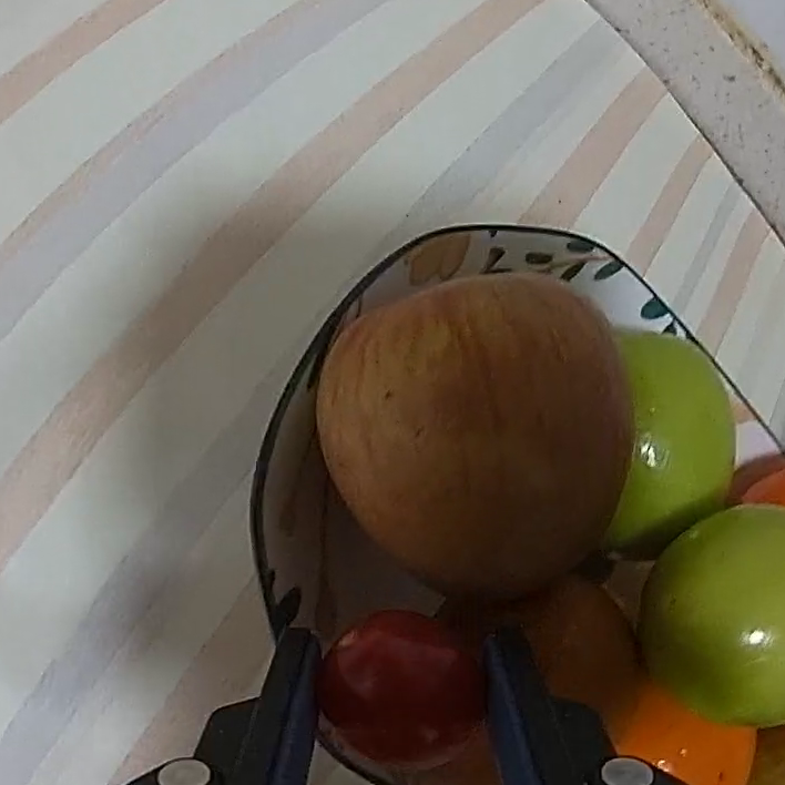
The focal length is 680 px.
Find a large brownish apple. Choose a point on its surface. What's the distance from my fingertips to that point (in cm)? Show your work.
Where the fingertips would meet: at (395, 645), depth: about 13.1 cm
Large brownish apple: at (470, 431), depth: about 10.9 cm
Ahead = object depth - fingertip depth = 10.9 - 13.1 = -2.2 cm
Right of the fingertips: about 1.2 cm
Down from the fingertips: about -4.1 cm
Straight-line distance = sqrt(ahead^2 + right^2 + down^2) = sqrt((-2.2)^2 + 1.2^2 + (-4.1)^2) = 4.8 cm
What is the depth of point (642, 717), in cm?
14.2
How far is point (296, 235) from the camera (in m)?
0.17
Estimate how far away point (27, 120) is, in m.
0.14
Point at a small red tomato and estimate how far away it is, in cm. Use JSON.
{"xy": [401, 687], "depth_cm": 10.8}
